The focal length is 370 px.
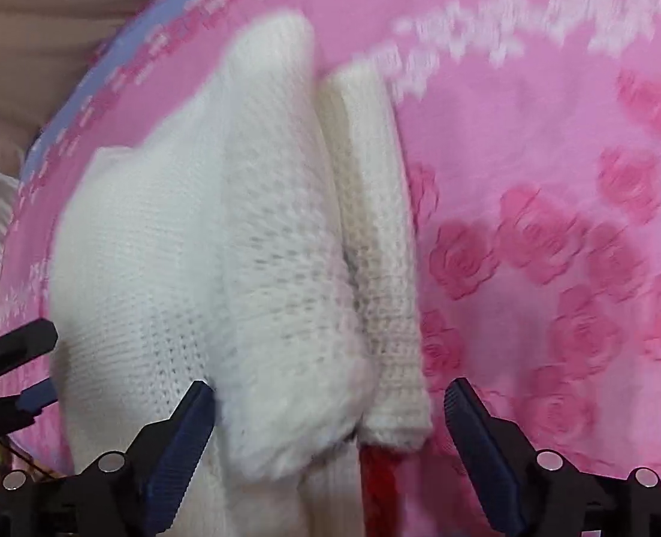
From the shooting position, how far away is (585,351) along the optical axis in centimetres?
11.6

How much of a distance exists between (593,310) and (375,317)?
0.088m

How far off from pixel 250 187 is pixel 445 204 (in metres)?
0.089

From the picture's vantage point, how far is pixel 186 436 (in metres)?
0.087

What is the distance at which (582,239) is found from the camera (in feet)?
0.412

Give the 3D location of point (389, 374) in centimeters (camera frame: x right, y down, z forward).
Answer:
(2.1, 3.8, 12.8)

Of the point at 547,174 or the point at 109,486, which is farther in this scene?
the point at 547,174

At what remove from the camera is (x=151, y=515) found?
0.195 feet

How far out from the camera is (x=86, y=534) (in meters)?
0.043

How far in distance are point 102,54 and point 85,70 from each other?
0.272ft

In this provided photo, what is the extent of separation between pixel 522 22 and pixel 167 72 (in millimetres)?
353

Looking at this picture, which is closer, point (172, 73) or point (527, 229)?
point (527, 229)

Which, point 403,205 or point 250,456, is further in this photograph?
point 403,205

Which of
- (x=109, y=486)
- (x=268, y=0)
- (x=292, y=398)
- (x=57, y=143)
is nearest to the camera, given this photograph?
(x=109, y=486)

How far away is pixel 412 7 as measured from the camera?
0.642 ft

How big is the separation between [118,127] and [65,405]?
0.335m

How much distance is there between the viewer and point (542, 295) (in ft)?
0.425

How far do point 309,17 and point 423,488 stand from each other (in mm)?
317

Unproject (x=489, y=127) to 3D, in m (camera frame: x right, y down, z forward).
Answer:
(0.076, -0.068, 0.156)

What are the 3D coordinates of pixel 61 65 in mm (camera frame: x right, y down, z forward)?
(-600, -469, 571)

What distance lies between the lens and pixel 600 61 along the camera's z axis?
13.0cm

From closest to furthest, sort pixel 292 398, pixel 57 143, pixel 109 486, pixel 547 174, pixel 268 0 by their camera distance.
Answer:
pixel 109 486, pixel 292 398, pixel 547 174, pixel 268 0, pixel 57 143

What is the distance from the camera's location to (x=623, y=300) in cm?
11.1
